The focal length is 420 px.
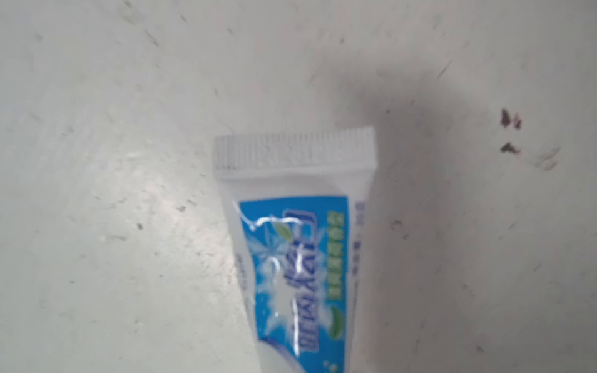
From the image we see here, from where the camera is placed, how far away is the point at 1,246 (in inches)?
5.12

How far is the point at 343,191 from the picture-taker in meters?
0.071

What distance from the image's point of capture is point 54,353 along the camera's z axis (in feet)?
0.431

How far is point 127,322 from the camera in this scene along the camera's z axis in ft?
0.412

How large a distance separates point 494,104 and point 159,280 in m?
0.100

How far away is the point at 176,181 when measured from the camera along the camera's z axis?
118 mm

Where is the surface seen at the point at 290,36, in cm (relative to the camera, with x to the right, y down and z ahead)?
(-0.2, -3.5, 10.8)

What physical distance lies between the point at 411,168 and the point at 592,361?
0.207ft

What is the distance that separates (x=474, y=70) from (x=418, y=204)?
0.032 m

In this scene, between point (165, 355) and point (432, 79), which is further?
point (165, 355)

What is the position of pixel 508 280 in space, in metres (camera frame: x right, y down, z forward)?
(0.052, 0.022, 0.105)

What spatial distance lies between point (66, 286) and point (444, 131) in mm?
119

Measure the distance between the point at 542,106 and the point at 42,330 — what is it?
0.156 metres

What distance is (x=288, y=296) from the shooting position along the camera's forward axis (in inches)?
2.79

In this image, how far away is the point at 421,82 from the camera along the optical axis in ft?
0.343

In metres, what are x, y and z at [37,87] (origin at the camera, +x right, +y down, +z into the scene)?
(-0.076, -0.026, 0.122)

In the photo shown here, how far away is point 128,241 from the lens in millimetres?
122

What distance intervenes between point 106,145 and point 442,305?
0.101m

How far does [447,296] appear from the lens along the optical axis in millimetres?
108

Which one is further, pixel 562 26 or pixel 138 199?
pixel 138 199
